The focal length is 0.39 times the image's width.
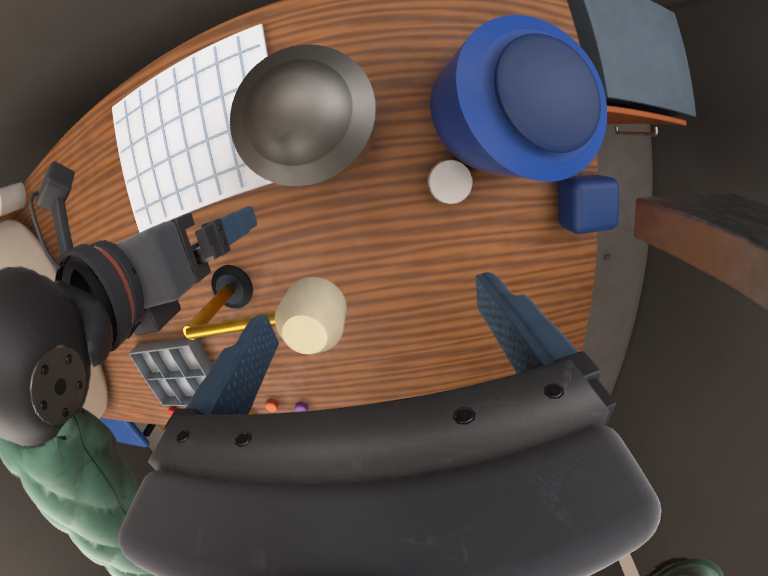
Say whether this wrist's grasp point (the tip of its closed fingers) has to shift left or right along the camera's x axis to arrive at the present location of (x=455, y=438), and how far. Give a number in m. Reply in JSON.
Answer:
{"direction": "right", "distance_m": 0.020}

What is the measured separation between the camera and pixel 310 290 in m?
0.354

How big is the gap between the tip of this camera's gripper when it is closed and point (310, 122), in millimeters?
198

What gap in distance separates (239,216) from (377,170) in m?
0.331

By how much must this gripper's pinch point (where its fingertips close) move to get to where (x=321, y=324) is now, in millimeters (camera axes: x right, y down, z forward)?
(-66, 30, 185)

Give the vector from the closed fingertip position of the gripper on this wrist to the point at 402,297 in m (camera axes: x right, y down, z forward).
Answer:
(0.044, 0.007, 0.446)

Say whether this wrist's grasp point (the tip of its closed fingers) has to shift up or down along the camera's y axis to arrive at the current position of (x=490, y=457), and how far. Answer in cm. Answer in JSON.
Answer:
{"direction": "down", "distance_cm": 1.9}

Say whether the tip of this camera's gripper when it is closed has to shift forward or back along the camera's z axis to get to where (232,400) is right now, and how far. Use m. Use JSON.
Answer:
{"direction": "back", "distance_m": 0.051}

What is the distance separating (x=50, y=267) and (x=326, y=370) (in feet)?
3.049

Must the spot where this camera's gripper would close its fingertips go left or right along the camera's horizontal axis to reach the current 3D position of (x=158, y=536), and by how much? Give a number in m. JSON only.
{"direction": "left", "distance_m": 0.038}

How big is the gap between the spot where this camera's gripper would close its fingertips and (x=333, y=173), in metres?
0.195

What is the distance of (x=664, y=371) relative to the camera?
1.220 metres

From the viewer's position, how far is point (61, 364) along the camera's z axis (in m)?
0.069

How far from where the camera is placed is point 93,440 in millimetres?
86

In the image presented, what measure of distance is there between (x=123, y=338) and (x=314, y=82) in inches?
10.17

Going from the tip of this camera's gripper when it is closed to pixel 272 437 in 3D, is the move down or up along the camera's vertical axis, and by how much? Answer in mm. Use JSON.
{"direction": "down", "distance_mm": 22}

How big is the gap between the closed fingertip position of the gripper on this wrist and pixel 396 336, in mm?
495

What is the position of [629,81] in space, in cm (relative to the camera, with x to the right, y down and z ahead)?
(67.1, -56.4, 46.5)

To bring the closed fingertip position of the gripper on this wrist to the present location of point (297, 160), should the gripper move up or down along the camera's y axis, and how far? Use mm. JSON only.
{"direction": "up", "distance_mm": 139}

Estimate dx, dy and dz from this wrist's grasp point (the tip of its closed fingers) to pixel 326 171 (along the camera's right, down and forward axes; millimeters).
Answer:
(-53, -132, 133)
